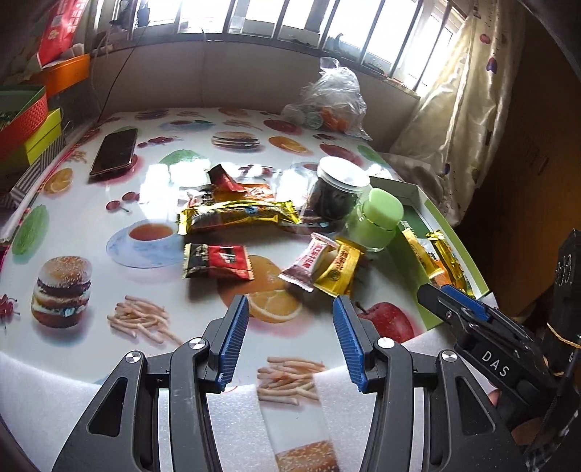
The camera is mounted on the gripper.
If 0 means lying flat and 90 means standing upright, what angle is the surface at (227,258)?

28 degrees

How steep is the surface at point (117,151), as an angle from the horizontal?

1 degree

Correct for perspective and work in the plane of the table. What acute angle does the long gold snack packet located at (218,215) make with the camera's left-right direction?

19 degrees

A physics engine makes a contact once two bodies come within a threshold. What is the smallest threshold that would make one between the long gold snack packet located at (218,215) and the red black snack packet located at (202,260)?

1.8 cm

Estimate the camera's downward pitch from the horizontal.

45 degrees

